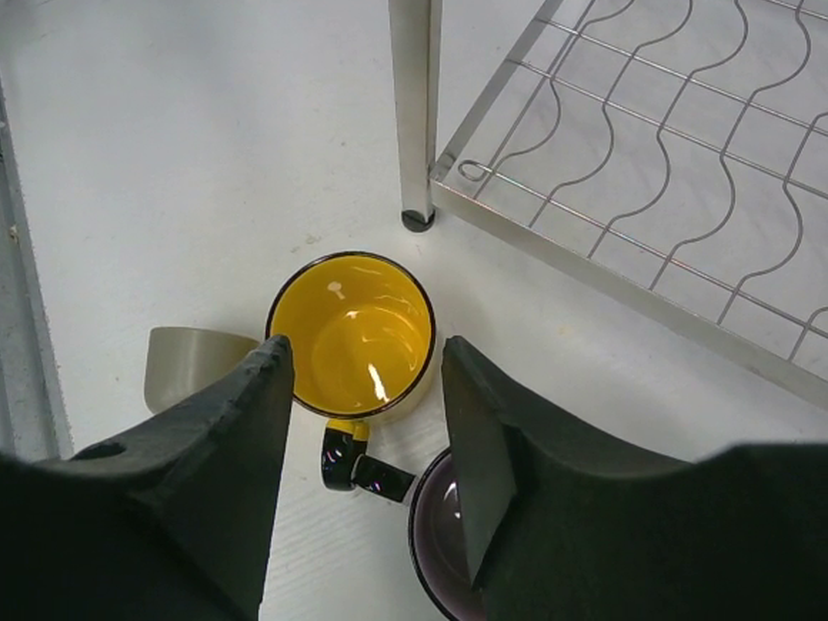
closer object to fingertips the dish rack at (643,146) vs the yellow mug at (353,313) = The yellow mug.
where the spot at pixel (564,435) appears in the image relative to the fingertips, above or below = Below.
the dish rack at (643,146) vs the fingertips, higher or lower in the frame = Higher.
